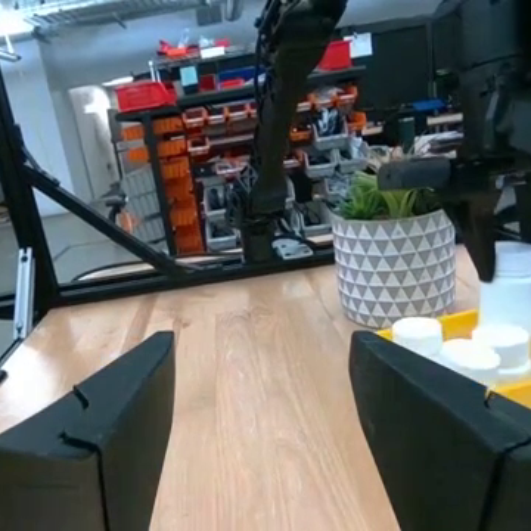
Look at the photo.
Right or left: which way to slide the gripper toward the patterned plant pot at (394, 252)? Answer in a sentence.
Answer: Relative to the gripper, the patterned plant pot at (394, 252) is on the right.
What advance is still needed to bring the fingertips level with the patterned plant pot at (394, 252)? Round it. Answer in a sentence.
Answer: The approach-axis offset between the TCP and the patterned plant pot at (394, 252) is 15in.
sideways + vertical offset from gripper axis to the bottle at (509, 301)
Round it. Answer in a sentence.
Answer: Aligning the claw with the bottle at (509, 301) in the gripper's frame takes 8in right and 4in down.
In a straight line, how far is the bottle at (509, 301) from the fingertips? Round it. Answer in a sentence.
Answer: The gap between the jaw tips and the bottle at (509, 301) is about 13in.
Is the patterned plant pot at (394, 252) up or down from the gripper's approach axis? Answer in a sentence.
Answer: For pointing at the patterned plant pot at (394, 252), the required vertical shift in the gripper's own frame is down.
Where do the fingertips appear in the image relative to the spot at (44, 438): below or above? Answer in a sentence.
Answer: The fingertips appear above the spot at (44, 438) in the image.
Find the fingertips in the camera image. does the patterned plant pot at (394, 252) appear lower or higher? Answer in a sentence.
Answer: The patterned plant pot at (394, 252) is higher in the camera image.
